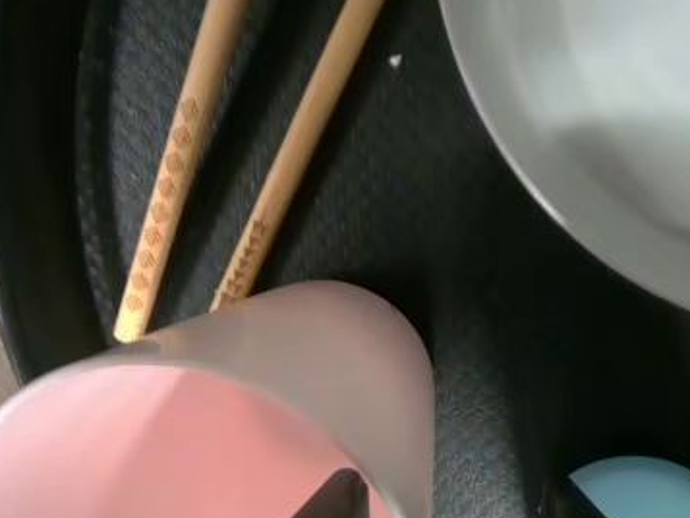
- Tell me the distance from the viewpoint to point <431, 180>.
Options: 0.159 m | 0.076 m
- 0.159 m
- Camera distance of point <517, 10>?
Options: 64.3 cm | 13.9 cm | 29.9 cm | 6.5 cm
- 13.9 cm
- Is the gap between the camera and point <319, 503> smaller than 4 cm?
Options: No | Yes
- No
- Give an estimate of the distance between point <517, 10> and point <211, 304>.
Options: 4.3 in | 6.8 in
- 4.3 in
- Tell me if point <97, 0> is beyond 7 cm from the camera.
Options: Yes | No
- Yes
